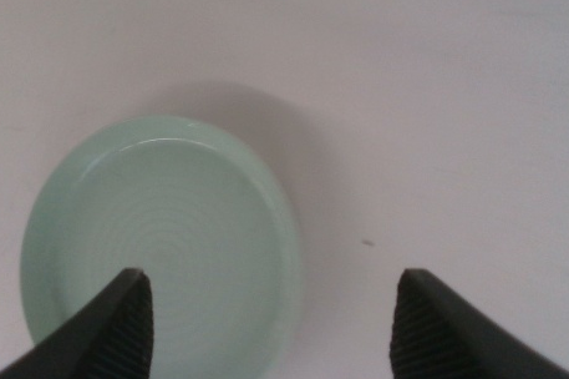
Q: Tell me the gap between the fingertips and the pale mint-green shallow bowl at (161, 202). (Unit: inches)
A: That's about 10.3 inches.
